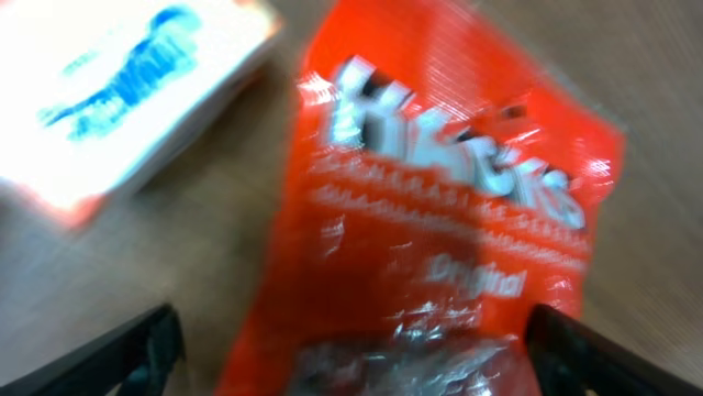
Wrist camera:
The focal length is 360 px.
What move do the gripper fingers need, in their own frame, to reach the packet seen at (455, 164)?
A: right 2.6 centimetres, down 4.2 centimetres, forward 1.0 centimetres B: left 2.6 centimetres, up 4.2 centimetres, forward 1.0 centimetres C: left 2.6 centimetres, down 4.2 centimetres, forward 1.0 centimetres D: right 2.6 centimetres, up 4.2 centimetres, forward 1.0 centimetres
Answer: D
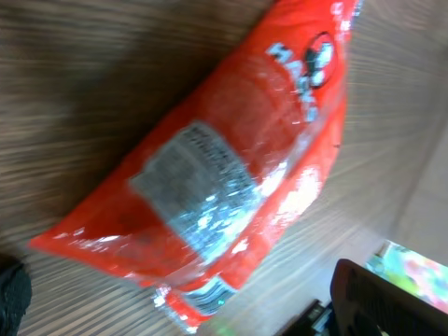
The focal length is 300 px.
What move do the gripper fingers need, in their own frame, to reach the white printed label seen at (195, 185)?
A: right 0.5 centimetres, up 2.7 centimetres, forward 1.0 centimetres B: right 0.5 centimetres, down 2.7 centimetres, forward 1.0 centimetres
Answer: A
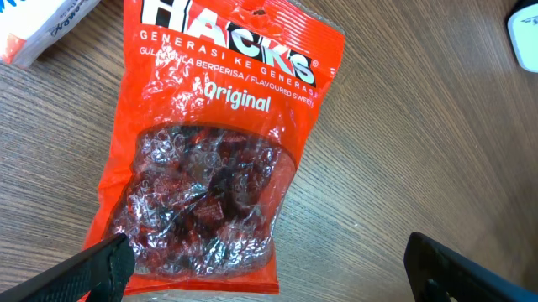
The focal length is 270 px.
What move do the gripper fingers need, in their own frame, to reach the packet seen at (36, 20)?
A: right 7.3 centimetres, down 7.2 centimetres, forward 2.5 centimetres B: right 7.3 centimetres, up 7.2 centimetres, forward 2.5 centimetres C: left 7.3 centimetres, up 7.2 centimetres, forward 2.5 centimetres D: left 7.3 centimetres, down 7.2 centimetres, forward 2.5 centimetres
Answer: C
